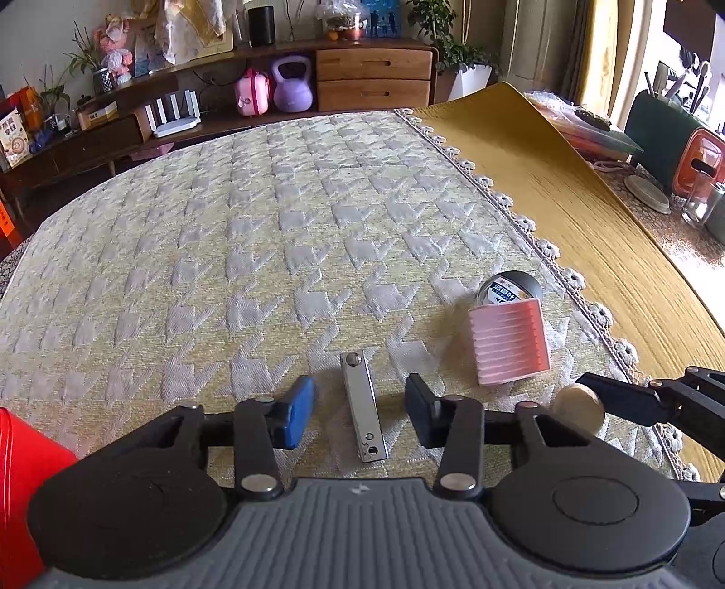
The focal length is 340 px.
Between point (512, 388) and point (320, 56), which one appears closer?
point (512, 388)

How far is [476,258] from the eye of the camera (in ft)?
0.76

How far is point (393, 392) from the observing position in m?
0.17

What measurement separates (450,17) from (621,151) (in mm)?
1291

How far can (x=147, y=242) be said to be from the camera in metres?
0.25

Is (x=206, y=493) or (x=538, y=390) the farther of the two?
(x=538, y=390)

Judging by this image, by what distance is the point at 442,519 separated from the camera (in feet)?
0.16

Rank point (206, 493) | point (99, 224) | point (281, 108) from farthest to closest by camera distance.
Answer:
point (281, 108) → point (99, 224) → point (206, 493)

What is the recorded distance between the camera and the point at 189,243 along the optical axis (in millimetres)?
244

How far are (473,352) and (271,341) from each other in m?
0.11

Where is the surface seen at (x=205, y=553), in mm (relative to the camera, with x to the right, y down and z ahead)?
(-25, 40, 39)

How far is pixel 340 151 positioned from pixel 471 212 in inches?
6.32

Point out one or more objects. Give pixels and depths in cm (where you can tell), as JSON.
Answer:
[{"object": "quilted cloth", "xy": [254, 253], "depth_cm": 23.5}, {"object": "red container", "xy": [22, 489]}, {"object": "pink ribbed box", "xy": [509, 344], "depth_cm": 16.7}, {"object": "silver metal clip-like bar", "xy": [363, 405], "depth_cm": 15.6}, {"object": "dark round tin", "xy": [509, 290], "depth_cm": 19.1}]

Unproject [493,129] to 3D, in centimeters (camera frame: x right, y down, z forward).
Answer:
(18.0, -23.1, 38.6)

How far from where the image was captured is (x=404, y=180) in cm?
29.9

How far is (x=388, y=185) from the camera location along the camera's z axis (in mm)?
291

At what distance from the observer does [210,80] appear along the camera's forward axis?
1338 millimetres

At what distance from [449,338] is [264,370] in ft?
0.34
